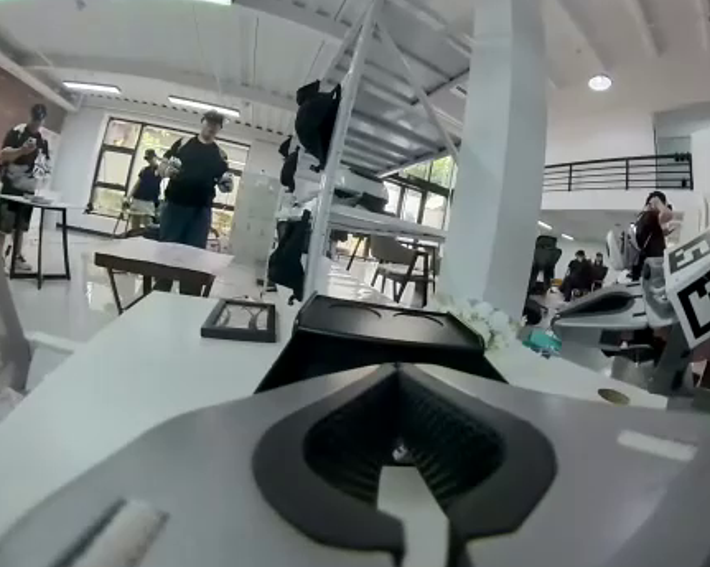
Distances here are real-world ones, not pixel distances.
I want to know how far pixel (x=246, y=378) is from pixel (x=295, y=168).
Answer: 4.5 feet
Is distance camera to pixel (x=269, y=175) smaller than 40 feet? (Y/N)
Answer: Y
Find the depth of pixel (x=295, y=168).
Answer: 4.6 feet
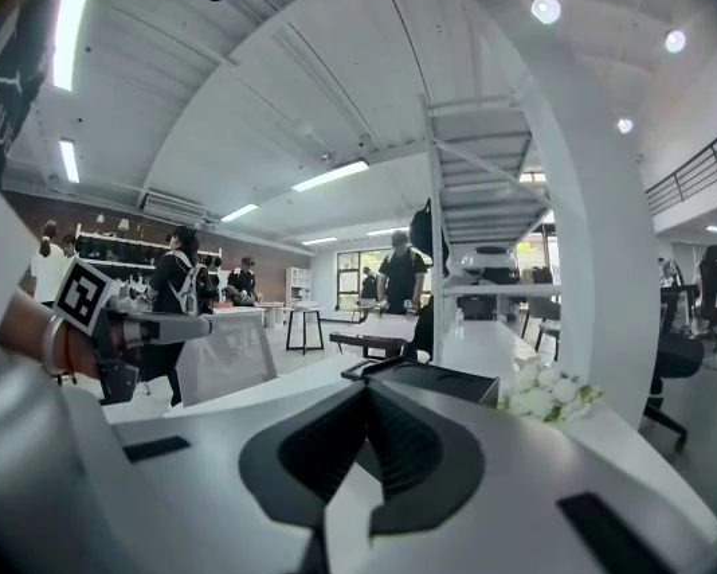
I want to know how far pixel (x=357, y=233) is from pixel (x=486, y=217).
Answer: 13.6 feet
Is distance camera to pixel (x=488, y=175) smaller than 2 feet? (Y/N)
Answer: N
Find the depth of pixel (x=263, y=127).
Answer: 6.3 feet
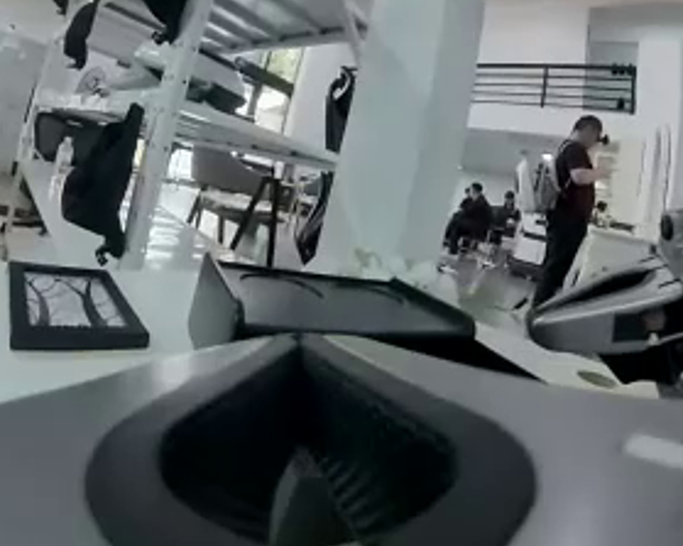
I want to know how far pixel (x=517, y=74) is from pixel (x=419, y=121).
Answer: 21.0 feet
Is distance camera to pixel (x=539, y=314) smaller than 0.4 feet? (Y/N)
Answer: N
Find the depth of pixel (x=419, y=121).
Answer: 2.4 feet
